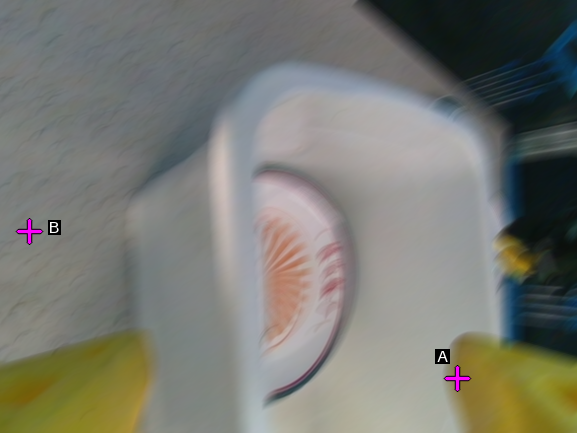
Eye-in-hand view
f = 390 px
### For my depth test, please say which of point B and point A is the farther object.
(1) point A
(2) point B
2

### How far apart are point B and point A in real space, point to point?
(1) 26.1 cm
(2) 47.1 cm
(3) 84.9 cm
1

